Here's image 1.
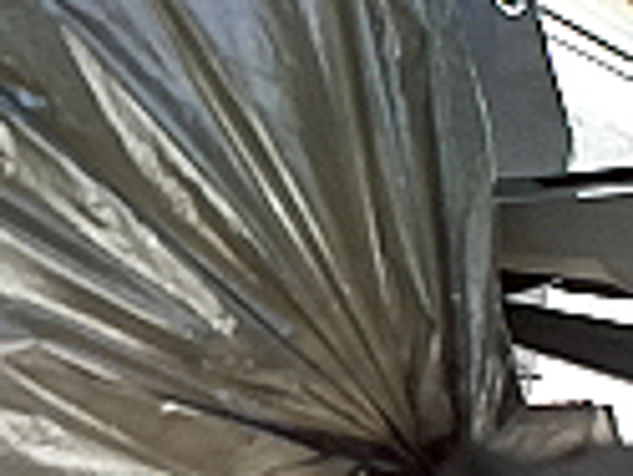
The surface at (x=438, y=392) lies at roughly 13.5 cm from the camera.
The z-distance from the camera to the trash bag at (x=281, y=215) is 13.4 cm.
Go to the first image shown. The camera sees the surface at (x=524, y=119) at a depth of 56.7 cm.
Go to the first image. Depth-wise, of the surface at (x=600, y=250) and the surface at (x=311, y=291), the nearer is the surface at (x=311, y=291).
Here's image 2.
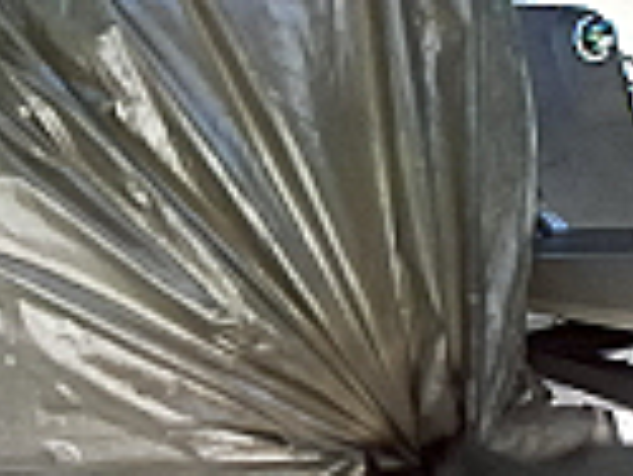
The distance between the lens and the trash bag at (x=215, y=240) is 13.5 cm.
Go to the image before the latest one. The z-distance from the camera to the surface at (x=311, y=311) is 13.1 cm.
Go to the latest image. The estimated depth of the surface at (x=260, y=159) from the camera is 13.4 cm.
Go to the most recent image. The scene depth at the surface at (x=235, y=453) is 14.1 cm.
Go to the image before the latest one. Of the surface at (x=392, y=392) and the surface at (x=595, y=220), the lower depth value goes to the surface at (x=392, y=392).
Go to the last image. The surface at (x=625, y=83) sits 55.9 cm from the camera.
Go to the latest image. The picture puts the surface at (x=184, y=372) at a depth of 13.8 cm.
